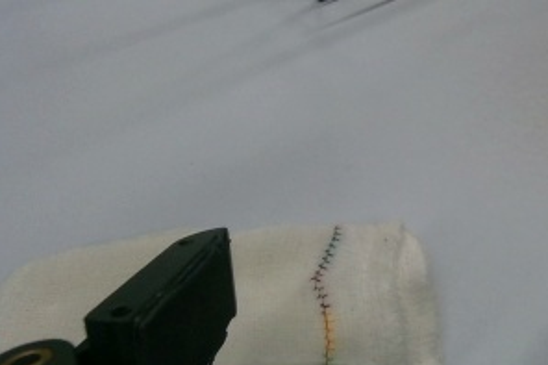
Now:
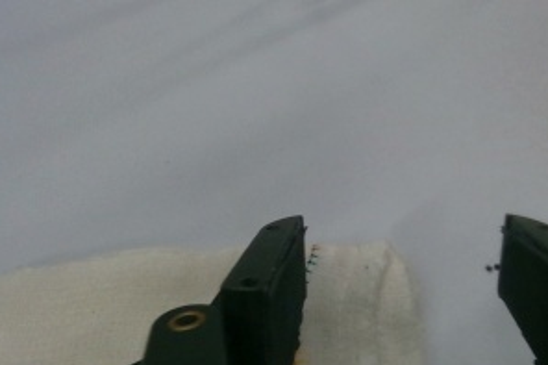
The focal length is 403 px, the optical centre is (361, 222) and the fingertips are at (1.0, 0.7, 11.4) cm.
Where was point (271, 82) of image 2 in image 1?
[282, 96]
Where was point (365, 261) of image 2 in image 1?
[383, 235]
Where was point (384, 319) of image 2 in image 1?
[402, 285]
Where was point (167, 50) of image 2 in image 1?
[180, 70]
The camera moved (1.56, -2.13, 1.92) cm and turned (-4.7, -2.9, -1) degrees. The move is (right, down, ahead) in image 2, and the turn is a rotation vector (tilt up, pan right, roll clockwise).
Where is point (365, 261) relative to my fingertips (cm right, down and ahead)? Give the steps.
Match in image 1: (383, 235)
Lens distortion: small
Corrected for the turn = (383, 235) rotated by (4.7, 2.9, 1) degrees = (404, 202)
Disparity in y = 202 - 261 = -59 px
Pixels from centre = 202 - 222 = -20 px
Depth = (focal length · move down - pixels from centre · move ahead) / disparity = (403 · (-2.13) - (-20) · 1.92) / (-59) = (-858.39 - (-38.4)) / (-59) = -819.99 / (-59) = 13.9 cm
Right of the camera = (x - centre x) · depth / focal length = (365 - 361) · 13.9 / 403 = 0.1 cm
Down from the camera = (y - centre y) · depth / focal length = (261 - 222) · 13.9 / 403 = 1.3 cm
From the fingertips = (right, down, depth) - fingertips = (0.1, 1.3, 13.9) - (1.0, 0.7, 11.4) = (-0.9, 0.6, 2.5) cm
Is that point where the fingertips would close? no
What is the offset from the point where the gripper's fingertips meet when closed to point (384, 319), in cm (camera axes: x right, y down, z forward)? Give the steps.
Match in image 1: (402, 285)
Lens distortion: small
Corrected for the turn = (402, 285) rotated by (4.7, 2.9, 1) degrees = (421, 253)
Disparity in y = 253 - 319 = -66 px
Pixels from centre = 253 - 222 = 31 px
Depth = (focal length · move down - pixels from centre · move ahead) / disparity = (403 · (-2.13) - 31 · 1.92) / (-66) = (-858.39 - 59.52) / (-66) = -917.91 / (-66) = 13.9 cm
Right of the camera = (x - centre x) · depth / focal length = (384 - 361) · 13.9 / 403 = 0.8 cm
Down from the camera = (y - centre y) · depth / focal length = (319 - 222) · 13.9 / 403 = 3.3 cm
From the fingertips = (right, down, depth) - fingertips = (0.8, 3.3, 13.9) - (1.0, 0.7, 11.4) = (-0.2, 2.6, 2.5) cm
Is that point where the fingertips would close? no
